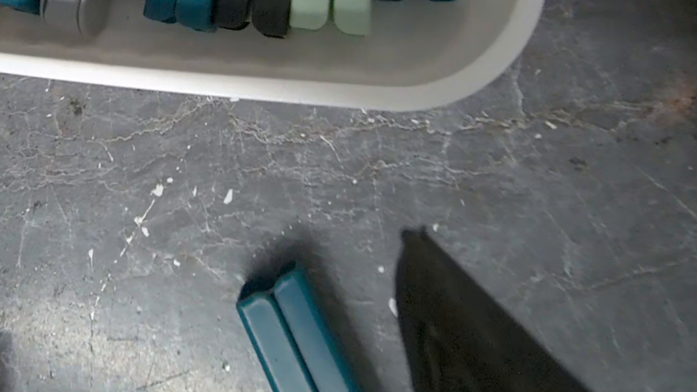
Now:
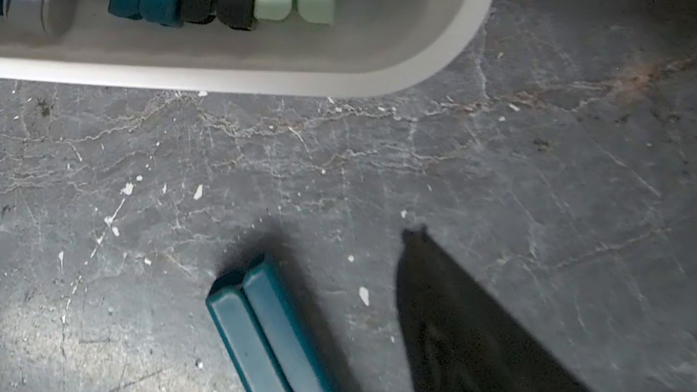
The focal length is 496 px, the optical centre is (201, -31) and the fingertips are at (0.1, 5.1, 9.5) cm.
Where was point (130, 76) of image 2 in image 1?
[161, 79]
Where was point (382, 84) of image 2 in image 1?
[419, 98]
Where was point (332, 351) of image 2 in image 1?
[360, 360]
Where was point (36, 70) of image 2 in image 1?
[68, 70]
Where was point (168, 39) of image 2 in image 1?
[201, 44]
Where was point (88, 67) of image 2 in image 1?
[120, 69]
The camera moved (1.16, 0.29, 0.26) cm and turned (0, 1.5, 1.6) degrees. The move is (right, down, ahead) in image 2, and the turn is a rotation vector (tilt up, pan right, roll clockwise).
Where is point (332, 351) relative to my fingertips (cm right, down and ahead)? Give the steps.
Same point in image 1: (360, 360)
Lens distortion: small
Without the rotation = (360, 360) rotated by (0, -1.5, -1.6) degrees = (357, 352)
Disparity in x = 357 - 332 = 25 px
Pixels from centre = 357 - 201 = 156 px
Depth = (focal length * move right - pixels from centre * move ahead) / disparity = (496 * 1.16 - 156 * 0.26) / 25 = (575.36 - 40.56) / 25 = 534.8 / 25 = 21.4 cm
Right of the camera ≈ 5.7 cm
Down from the camera ≈ 15.4 cm
Offset = (right, down, depth) - fingertips = (5.7, 15.4, 21.4) - (0.1, 5.1, 9.5) = (5.6, 10.3, 11.9) cm
Between the fingers? no
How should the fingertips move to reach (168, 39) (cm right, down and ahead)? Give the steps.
Same point in image 1: (201, 44)
Lens distortion: small
Without the rotation = (201, 44) rotated by (0, -1.5, -1.6) degrees = (190, 44)
Disparity in x = 190 - 168 = 22 px
Pixels from centre = 190 - 201 = -11 px
Depth = (focal length * move right - pixels from centre * move ahead) / disparity = (496 * 1.16 - (-11) * 0.26) / 22 = (575.36 - (-2.86)) / 22 = 578.22 / 22 = 26.3 cm
Right of the camera ≈ -1.8 cm
Down from the camera ≈ 3.4 cm
Offset = (right, down, depth) - fingertips = (-1.8, 3.4, 26.3) - (0.1, 5.1, 9.5) = (-1.9, -1.7, 16.8) cm
Between the fingers? no
